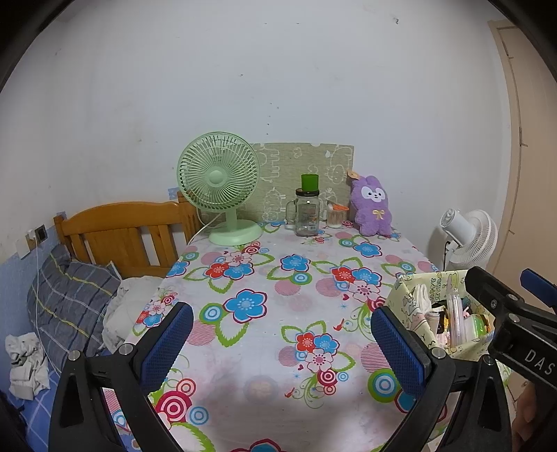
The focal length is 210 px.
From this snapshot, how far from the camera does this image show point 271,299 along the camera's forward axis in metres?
0.404

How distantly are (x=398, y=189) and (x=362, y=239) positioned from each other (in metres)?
0.304

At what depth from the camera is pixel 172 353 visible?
0.264ft

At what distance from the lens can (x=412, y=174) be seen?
0.706 m

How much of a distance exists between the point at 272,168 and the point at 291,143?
107 mm

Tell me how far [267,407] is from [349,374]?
0.122 meters

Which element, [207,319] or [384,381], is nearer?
[384,381]

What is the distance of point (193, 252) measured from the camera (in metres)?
0.581

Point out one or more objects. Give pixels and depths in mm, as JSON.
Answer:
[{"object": "wooden headboard", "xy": [122, 233], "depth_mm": 739}]

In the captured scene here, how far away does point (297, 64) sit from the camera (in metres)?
0.536

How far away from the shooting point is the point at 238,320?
0.355 metres

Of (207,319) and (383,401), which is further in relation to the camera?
(207,319)

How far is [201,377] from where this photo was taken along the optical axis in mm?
245

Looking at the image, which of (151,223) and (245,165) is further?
(151,223)

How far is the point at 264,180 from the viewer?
2.362 feet

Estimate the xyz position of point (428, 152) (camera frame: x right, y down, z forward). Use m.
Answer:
(0.598, -0.370, 0.663)

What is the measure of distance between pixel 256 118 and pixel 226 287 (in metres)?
0.541

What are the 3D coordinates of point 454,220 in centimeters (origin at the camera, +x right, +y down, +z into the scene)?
(66.2, -8.5, 61.7)
